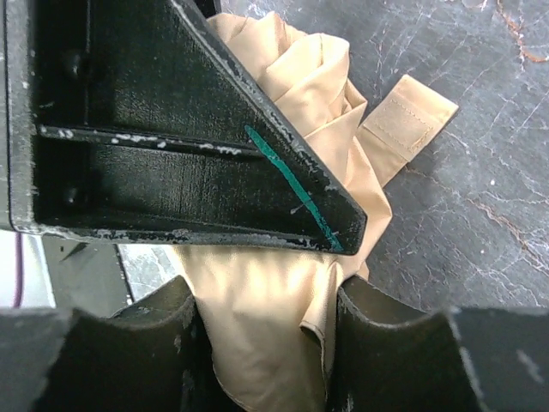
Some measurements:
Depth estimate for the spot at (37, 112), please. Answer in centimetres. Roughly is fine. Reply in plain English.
Along the camera's viewing axis, the spot at (37, 112) is 7cm out.
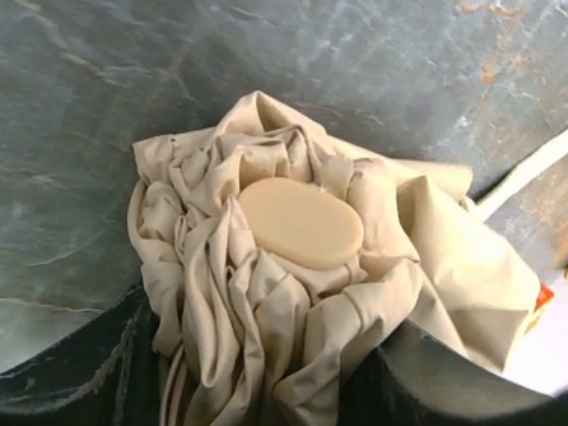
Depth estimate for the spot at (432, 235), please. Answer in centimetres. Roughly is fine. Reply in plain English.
Along the camera's viewing axis, the spot at (432, 235) is 17cm out.
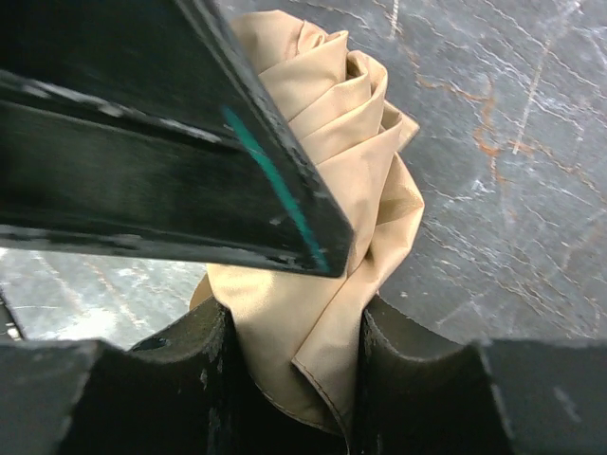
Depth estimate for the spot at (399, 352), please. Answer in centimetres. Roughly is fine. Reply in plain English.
Along the camera's viewing axis, the spot at (399, 352) is 7cm out.
